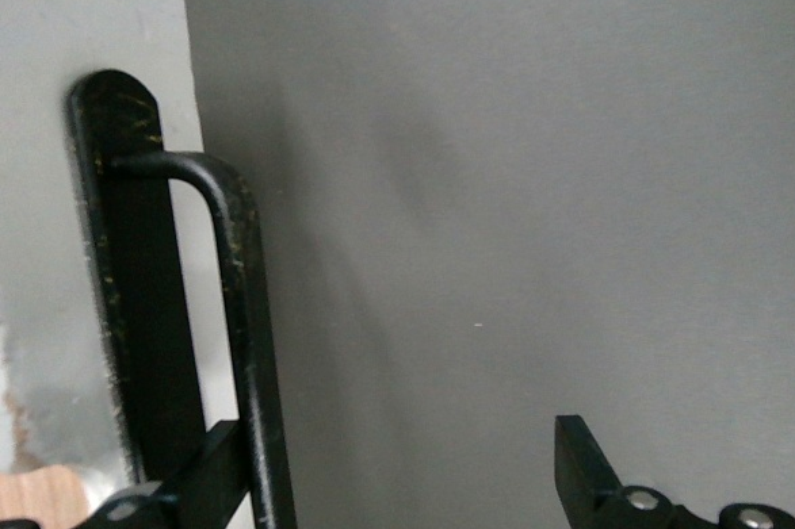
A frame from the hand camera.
1. Report the black handle seen at (244, 356)'s offset above or below the gripper's aim line in the gripper frame.
3.8 cm up.
2. sideways move needed to align with the black handle seen at (244, 356)?
3.9 cm to the left.
